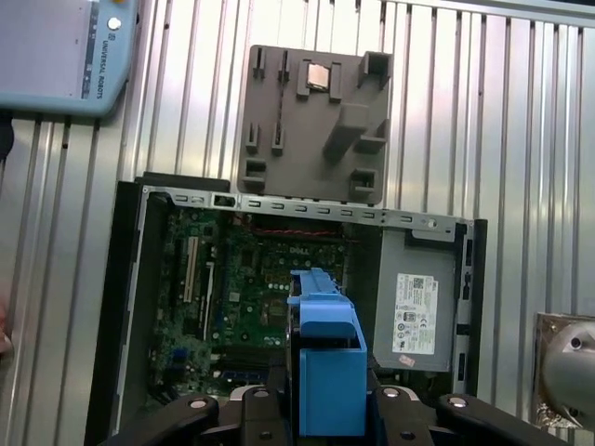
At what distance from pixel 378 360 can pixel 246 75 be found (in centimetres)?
41.8

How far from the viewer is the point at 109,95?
19.12 inches

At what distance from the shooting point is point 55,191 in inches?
19.99

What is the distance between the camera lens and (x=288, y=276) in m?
0.497

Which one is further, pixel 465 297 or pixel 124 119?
pixel 124 119

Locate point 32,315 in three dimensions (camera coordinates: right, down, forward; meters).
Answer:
(-0.356, 0.119, 0.494)

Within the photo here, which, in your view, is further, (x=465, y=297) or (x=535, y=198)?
(x=535, y=198)

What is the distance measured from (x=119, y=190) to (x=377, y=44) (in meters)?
0.436

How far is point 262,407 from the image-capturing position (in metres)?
0.104

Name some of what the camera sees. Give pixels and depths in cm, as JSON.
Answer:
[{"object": "motherboard", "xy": [252, 279], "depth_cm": 49.6}]

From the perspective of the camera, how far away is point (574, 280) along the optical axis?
0.549 meters

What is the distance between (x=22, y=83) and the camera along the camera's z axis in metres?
0.485

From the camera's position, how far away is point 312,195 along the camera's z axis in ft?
1.714

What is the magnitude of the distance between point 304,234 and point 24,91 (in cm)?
43.2

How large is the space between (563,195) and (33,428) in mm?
824

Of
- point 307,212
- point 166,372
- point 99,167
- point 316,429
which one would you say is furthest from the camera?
point 99,167

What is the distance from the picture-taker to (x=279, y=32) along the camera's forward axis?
1.795 feet

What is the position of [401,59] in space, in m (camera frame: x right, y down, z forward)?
(0.161, -0.254, 0.557)
